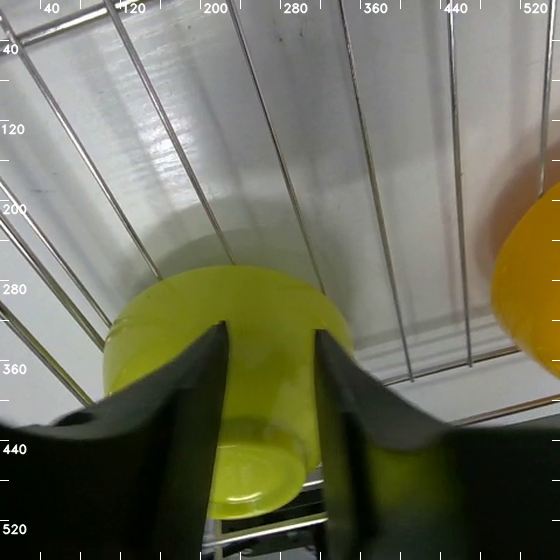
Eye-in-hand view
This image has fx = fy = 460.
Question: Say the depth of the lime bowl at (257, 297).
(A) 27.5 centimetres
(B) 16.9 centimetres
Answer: B

